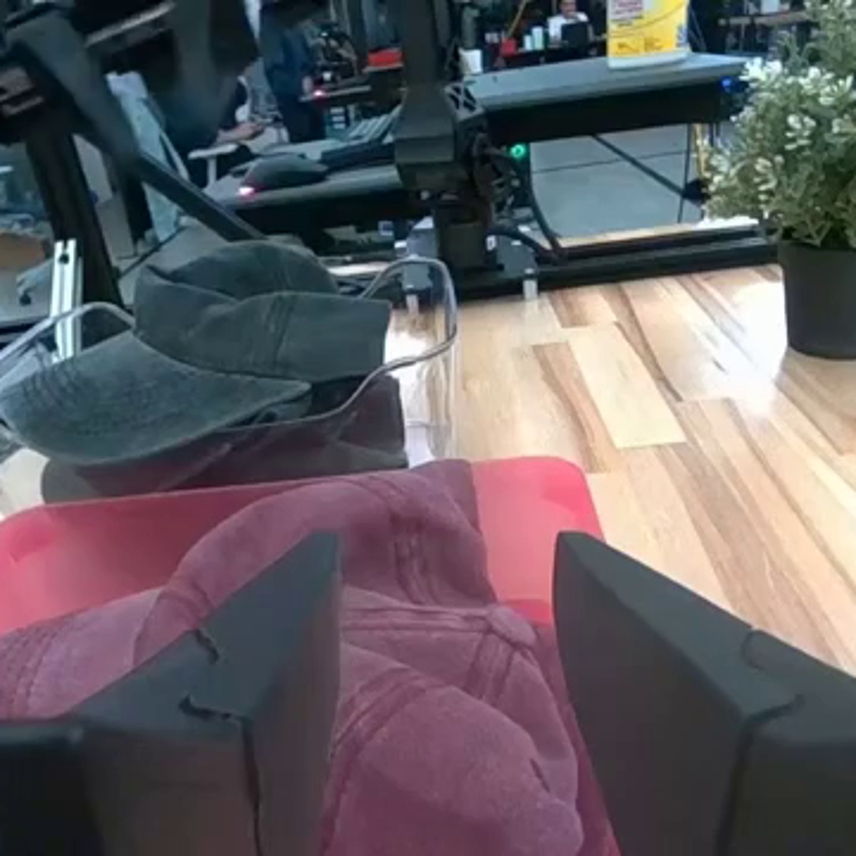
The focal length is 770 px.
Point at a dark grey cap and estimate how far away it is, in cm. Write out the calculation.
Pixel: (274, 319)
Opposite edges: (134, 294), (389, 323)
Size in the image = sqrt((389 - 134)^2 + (323 - 294)^2) = 257 px
Real size ≈ 12.4 cm
Depth = focal length * real size / size in the image = 770 * 12.4 / 257 = 37.2 cm
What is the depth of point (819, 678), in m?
0.07
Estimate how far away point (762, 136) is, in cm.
44.4
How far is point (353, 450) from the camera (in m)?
0.35
